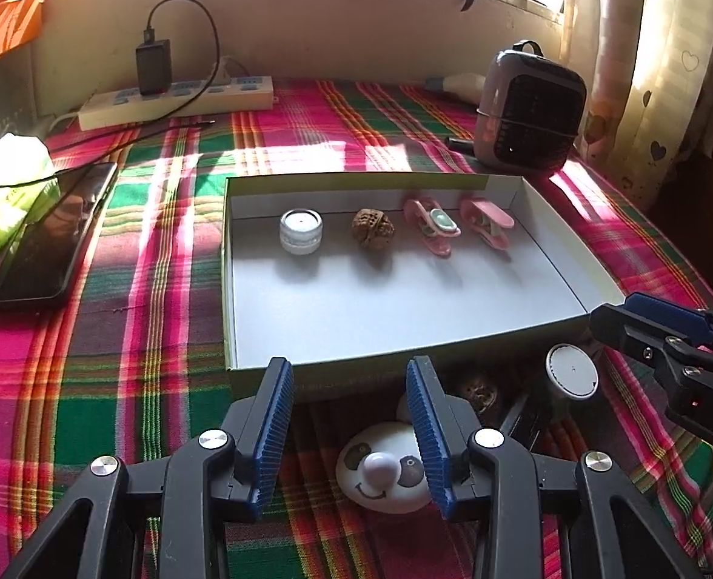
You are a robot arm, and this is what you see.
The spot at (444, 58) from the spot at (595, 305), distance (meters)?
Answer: Estimated: 0.507 m.
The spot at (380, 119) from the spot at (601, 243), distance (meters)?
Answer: Estimated: 0.294 m.
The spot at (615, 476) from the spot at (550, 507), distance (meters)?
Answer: Estimated: 0.016 m.
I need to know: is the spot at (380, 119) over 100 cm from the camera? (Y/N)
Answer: N
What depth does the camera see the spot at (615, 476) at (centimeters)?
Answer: It's 6.0 cm away.
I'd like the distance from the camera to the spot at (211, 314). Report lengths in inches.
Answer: Approximately 7.7 in.
